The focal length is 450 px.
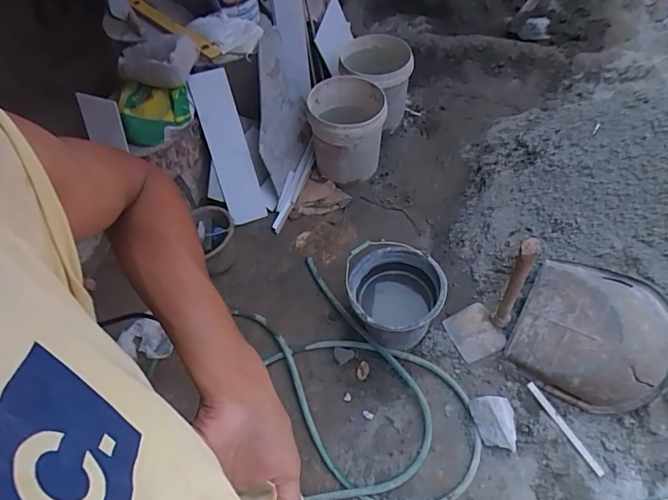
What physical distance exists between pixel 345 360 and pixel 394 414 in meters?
0.227

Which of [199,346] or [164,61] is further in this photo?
[164,61]

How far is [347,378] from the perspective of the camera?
1436 mm

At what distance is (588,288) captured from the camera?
4.214 feet

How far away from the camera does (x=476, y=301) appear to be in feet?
5.003

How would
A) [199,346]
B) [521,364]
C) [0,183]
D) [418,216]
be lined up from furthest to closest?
[418,216] > [521,364] > [199,346] > [0,183]

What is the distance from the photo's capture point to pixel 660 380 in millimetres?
1157

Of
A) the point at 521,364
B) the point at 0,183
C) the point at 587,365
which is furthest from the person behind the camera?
the point at 521,364

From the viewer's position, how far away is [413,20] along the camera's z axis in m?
2.537

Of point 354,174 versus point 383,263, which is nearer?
point 383,263

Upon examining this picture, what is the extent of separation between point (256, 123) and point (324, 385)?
1014mm

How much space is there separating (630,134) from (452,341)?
846 mm

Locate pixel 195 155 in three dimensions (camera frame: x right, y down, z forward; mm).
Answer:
(-516, -351, 1658)

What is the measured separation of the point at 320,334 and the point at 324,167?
686mm

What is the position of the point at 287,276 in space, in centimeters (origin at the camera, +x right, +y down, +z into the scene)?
(-17.4, 9.9, 168.3)

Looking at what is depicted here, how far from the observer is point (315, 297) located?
1618mm

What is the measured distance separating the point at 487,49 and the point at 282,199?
1.228 metres

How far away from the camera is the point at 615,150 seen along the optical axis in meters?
1.381

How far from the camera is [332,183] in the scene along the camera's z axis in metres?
1.859

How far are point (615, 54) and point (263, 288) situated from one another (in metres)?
1.847

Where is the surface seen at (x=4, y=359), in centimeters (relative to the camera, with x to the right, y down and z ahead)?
(-14.7, 4.9, 19.8)

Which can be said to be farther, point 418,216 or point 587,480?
point 418,216

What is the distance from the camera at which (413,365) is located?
1432 mm
